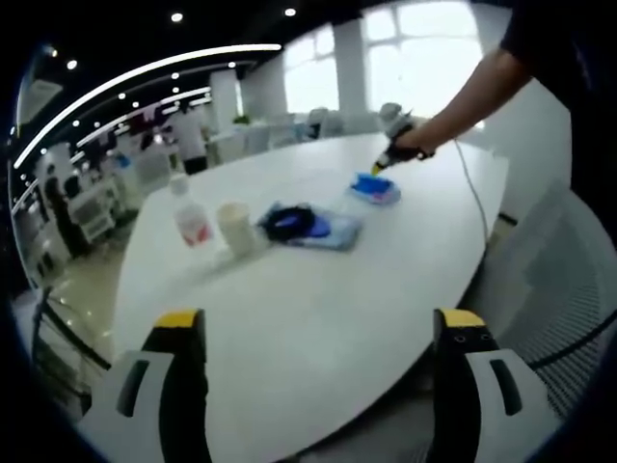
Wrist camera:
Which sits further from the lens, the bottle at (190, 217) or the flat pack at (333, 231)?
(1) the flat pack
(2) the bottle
(1)

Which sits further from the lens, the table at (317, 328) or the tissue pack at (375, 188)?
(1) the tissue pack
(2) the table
(1)

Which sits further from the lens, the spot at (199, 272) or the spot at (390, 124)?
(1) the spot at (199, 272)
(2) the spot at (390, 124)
(2)

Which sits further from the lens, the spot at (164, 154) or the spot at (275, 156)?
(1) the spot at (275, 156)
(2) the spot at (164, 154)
(2)

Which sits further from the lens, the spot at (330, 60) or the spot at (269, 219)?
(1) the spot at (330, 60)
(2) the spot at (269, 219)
(1)

